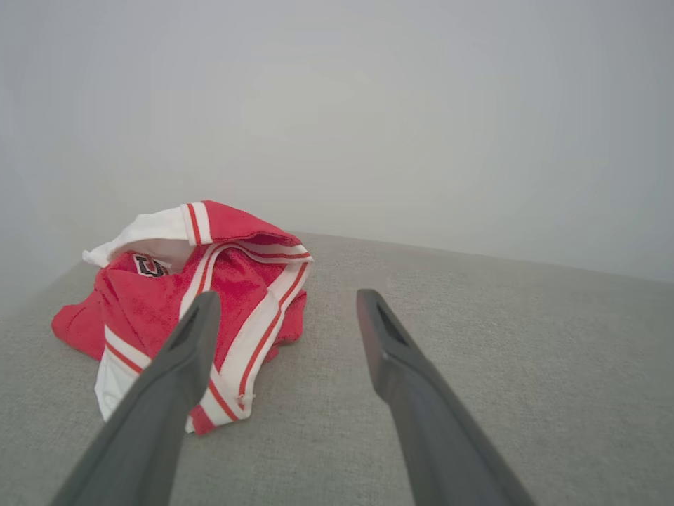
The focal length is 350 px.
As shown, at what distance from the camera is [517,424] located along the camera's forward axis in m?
0.241

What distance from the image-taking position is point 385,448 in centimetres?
21.8

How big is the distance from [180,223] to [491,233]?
1.818 feet

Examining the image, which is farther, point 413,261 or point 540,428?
point 413,261

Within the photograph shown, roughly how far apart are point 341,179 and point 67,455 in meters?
0.507

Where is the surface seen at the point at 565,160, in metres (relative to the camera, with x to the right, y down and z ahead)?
(0.358, -0.146, 0.576)

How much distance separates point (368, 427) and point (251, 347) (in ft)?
0.298

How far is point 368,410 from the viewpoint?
0.237m

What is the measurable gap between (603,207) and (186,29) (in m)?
0.729

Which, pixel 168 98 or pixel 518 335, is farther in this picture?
pixel 168 98

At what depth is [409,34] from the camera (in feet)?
1.604

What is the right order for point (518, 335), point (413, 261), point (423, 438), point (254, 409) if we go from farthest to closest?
point (413, 261)
point (518, 335)
point (254, 409)
point (423, 438)

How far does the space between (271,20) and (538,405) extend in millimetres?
550

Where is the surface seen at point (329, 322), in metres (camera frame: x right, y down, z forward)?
(-0.007, 0.061, 0.308)

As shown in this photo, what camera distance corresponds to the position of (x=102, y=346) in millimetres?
248

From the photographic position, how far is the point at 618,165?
22.76 inches

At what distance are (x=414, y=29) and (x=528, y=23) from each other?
15.3 cm

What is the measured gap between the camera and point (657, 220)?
62.0 cm

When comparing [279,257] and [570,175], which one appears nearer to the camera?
[279,257]

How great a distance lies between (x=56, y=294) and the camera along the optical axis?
32.8cm

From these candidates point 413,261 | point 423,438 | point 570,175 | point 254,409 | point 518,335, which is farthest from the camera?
point 570,175

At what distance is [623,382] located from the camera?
28.2cm

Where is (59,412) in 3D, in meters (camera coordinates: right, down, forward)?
(-0.191, 0.111, 0.214)
